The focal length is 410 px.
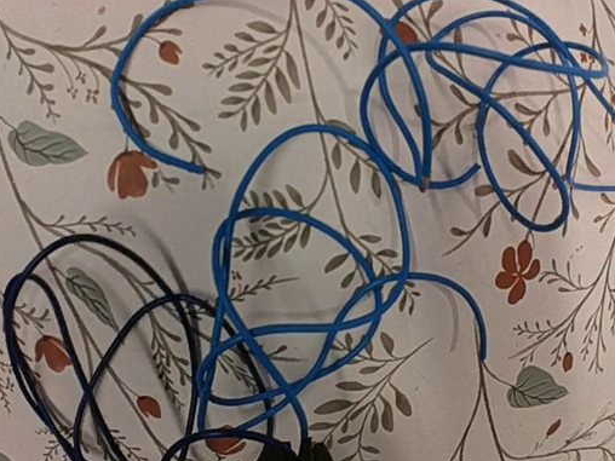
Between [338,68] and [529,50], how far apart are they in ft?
0.205

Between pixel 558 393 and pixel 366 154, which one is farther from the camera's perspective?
pixel 558 393

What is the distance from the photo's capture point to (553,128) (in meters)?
0.114

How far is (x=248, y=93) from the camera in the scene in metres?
0.098

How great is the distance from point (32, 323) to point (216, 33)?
0.307 feet

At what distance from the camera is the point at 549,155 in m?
0.115

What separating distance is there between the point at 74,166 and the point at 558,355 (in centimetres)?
16.8

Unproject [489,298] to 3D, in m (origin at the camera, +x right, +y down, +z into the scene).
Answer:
(0.056, 0.020, 0.118)

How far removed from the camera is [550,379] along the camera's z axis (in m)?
0.129

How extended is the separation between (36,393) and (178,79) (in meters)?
0.100

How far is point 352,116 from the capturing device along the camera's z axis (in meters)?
0.103

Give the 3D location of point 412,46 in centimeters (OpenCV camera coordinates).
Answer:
(2.9, -5.0, 10.3)

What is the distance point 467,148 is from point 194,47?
0.078 meters

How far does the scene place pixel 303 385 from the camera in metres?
0.112

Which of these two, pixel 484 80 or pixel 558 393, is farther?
pixel 558 393

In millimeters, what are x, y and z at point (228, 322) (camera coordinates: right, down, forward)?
(-21, 24, 105)

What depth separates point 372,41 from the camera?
0.101m

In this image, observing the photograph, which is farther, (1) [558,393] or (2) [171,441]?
(1) [558,393]

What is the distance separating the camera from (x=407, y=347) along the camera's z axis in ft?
0.379

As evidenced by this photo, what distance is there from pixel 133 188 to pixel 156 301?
3.0 centimetres

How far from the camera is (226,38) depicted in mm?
95
